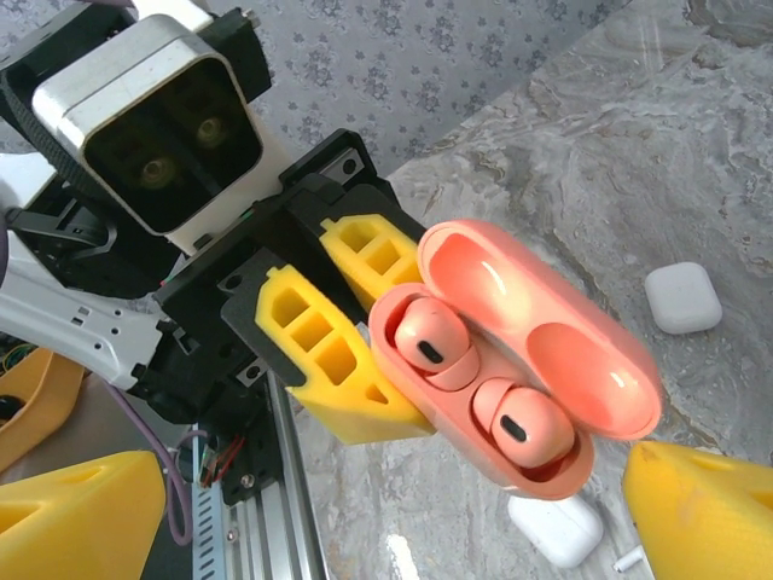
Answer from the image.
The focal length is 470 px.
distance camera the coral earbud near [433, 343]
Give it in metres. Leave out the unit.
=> 0.104
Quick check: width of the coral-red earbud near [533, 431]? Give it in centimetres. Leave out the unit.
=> 1.5
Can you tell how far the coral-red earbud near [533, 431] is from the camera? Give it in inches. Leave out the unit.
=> 3.9
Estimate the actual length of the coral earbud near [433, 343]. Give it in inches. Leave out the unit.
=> 0.9
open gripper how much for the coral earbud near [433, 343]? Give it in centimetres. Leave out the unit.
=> 1.5
